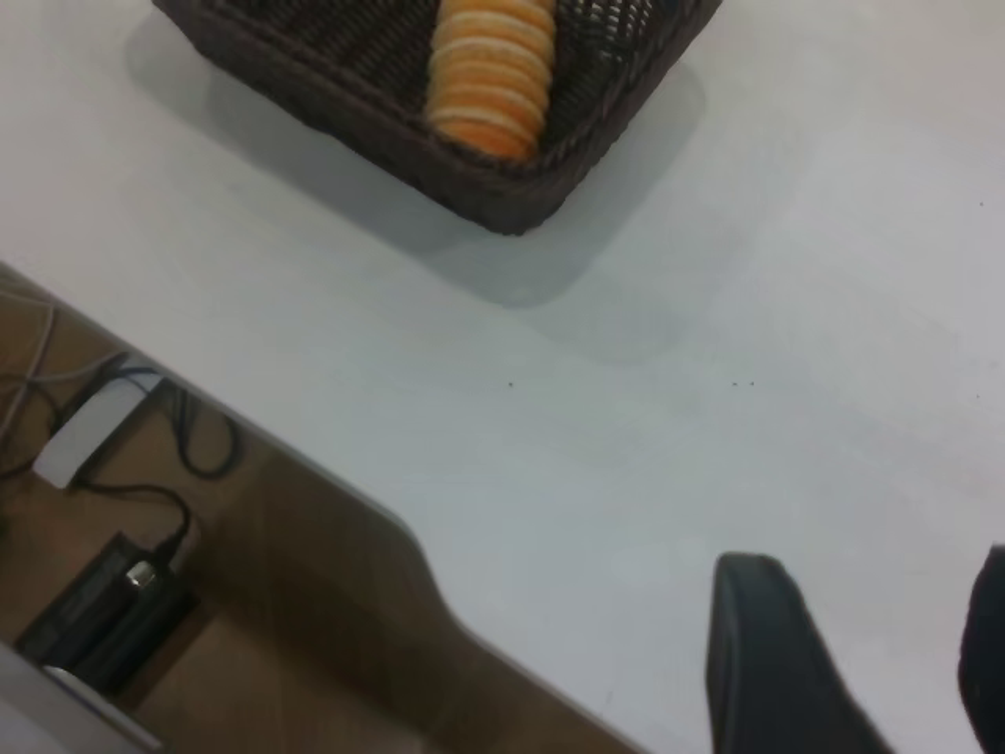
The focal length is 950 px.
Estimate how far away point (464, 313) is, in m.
0.480
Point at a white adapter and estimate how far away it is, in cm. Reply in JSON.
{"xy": [87, 431], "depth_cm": 128.1}
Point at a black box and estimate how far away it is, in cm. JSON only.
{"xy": [110, 597], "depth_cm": 114.3}
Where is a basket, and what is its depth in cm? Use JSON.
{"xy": [517, 203], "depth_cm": 42.1}
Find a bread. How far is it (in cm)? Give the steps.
Location: (490, 71)
Edges: (429, 72), (551, 84)
Size in the image = sqrt((551 - 429)**2 + (84 - 72)**2) = 123 px
Actual size ~ 6.3 cm
Depth = focal length * actual size / size in the image = 950 * 6.3 / 123 = 48.7 cm
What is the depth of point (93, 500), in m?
1.257
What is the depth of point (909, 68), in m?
0.561
